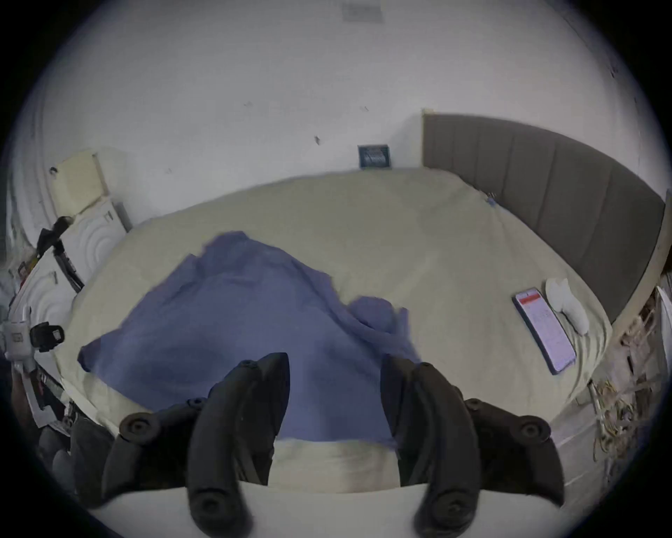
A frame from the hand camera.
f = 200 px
camera to pixel (x=165, y=270) distance pls
Answer:
roughly 16.6 inches
what depth is pixel (x=231, y=190) at
Answer:
roughly 40.3 inches
What depth does the camera see pixel (x=423, y=171) at?
Answer:
roughly 30.5 inches
Which is more close to camera, pixel (x=295, y=214) or pixel (x=398, y=111)?
Answer:
pixel (x=295, y=214)
